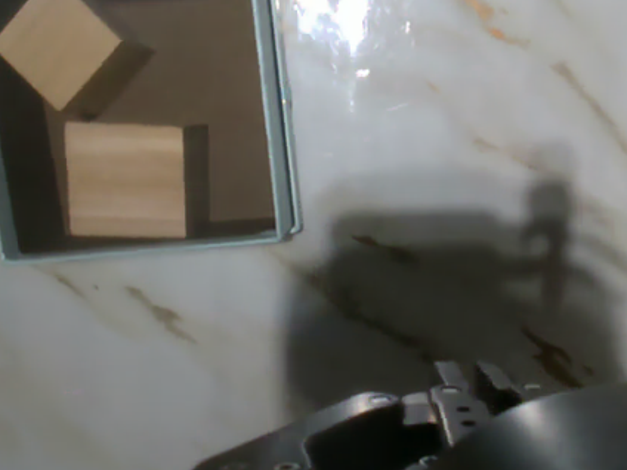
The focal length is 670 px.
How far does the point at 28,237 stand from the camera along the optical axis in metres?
0.379

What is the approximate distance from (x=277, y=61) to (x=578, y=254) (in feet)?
0.724

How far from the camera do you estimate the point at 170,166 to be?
353 mm

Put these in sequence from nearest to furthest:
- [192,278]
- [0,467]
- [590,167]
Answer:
1. [590,167]
2. [192,278]
3. [0,467]

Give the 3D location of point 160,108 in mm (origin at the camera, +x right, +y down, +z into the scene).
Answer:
(-91, -75, 408)

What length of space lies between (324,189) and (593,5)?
0.192m

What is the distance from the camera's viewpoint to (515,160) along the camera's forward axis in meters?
0.404

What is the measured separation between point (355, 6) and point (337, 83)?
0.045 m

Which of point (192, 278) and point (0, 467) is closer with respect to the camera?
point (192, 278)

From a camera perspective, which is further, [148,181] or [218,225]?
[218,225]

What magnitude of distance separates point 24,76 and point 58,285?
0.457 ft

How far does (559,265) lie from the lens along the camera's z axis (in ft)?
1.361

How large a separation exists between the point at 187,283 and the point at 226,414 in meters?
0.093

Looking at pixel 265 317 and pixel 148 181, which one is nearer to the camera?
pixel 148 181

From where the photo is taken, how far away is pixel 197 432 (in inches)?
17.78

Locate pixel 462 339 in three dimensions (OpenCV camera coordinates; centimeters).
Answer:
(9.6, 6.8, 42.8)

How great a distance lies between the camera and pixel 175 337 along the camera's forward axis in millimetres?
440

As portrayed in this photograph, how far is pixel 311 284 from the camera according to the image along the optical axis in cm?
42.7

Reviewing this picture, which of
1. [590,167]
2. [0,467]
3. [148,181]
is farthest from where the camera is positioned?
[0,467]

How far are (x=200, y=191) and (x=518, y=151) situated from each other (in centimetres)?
19.3

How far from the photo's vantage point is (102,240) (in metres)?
0.378

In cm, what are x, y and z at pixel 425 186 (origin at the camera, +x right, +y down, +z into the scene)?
(6.9, -3.0, 41.1)

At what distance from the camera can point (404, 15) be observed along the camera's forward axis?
0.392m
